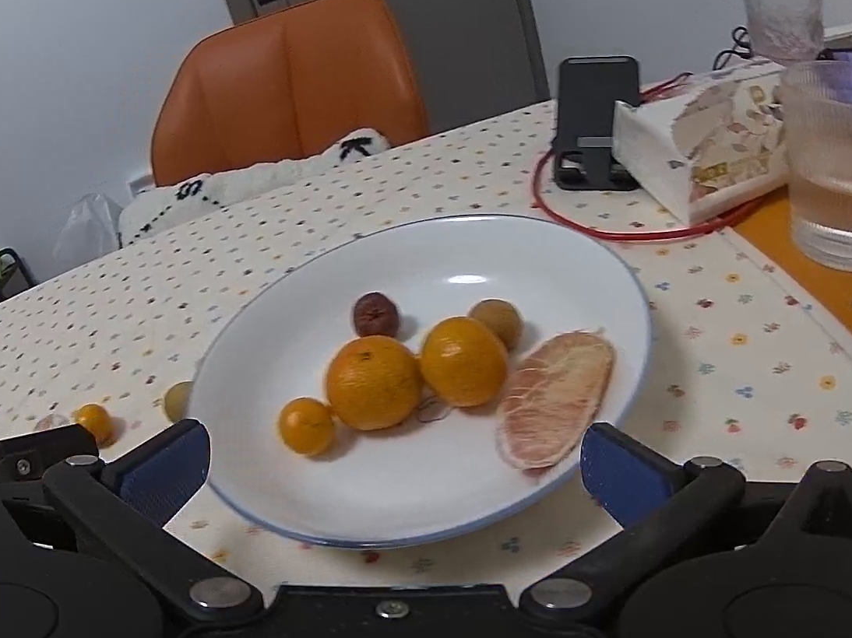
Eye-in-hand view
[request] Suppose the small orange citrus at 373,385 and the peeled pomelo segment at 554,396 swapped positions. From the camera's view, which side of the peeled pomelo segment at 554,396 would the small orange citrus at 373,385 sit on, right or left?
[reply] Right
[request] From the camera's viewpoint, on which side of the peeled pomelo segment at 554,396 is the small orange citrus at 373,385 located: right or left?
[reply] Left
